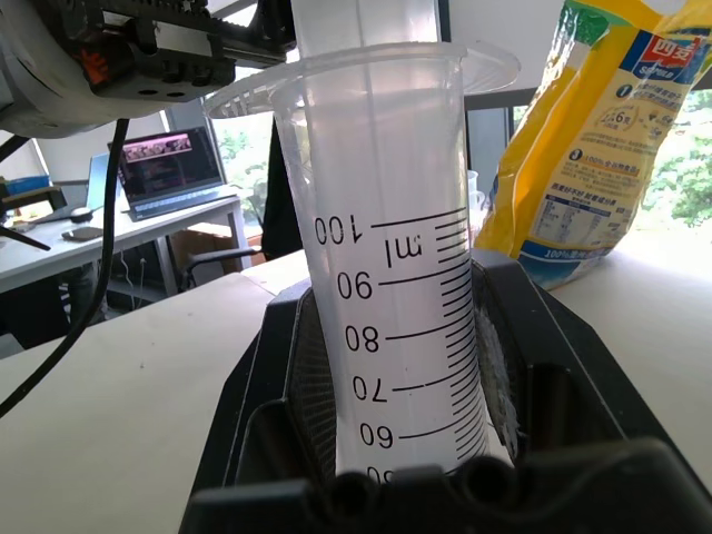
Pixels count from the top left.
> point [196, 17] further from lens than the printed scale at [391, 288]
yes
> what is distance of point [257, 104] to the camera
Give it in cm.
It's roughly 8.1 cm from the lens.
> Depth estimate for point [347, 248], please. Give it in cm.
About 7.7 cm from the camera.
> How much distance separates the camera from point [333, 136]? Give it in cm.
About 7.4 cm.
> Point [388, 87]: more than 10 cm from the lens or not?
no
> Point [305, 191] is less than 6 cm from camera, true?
no
